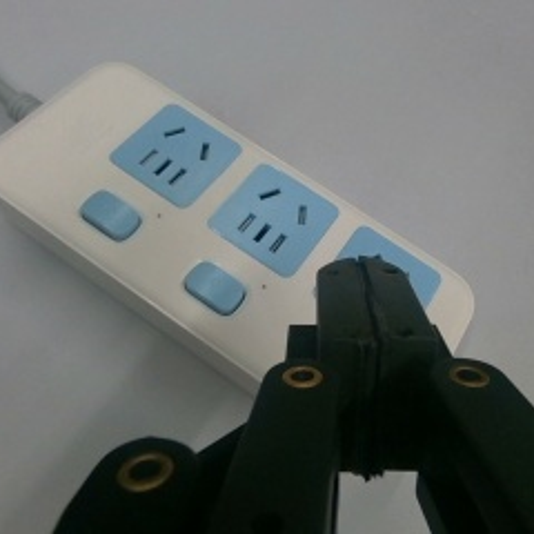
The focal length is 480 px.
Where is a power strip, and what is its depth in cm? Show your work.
Position in the image: (192, 223)
Edge pixels: (168, 330), (277, 159)
Size in the image = √((277 − 168)² + (330 − 159)²) = 203 px
Real size ≈ 7.2 cm
Distance = focal length × real size ÷ size in the image = 480 × 7.2 ÷ 203 = 17.0 cm
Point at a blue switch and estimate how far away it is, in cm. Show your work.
Position in the image: (214, 288)
Edge pixels: (192, 272), (239, 305)
Size in the image = √((239 − 192)² + (305 − 272)²) = 57 px
Real size ≈ 1.8 cm
Distance = focal length × real size ÷ size in the image = 480 × 1.8 ÷ 57 = 15.2 cm
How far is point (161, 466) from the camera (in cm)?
5.9
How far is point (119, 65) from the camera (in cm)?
18.3
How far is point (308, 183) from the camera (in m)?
0.18
